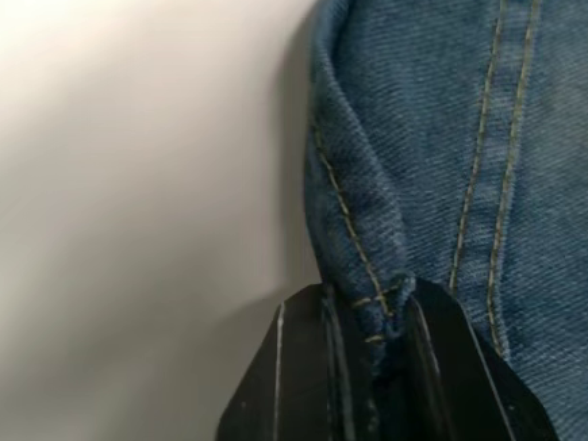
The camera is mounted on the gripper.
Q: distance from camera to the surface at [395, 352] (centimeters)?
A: ~7.6cm.
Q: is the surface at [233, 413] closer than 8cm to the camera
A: Yes.
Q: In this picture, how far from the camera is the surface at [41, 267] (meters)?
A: ~0.112m.
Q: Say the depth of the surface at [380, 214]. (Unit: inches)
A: ~3.4in.
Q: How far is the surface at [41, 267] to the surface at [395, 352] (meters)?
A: ~0.076m.
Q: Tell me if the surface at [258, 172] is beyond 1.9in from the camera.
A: Yes.
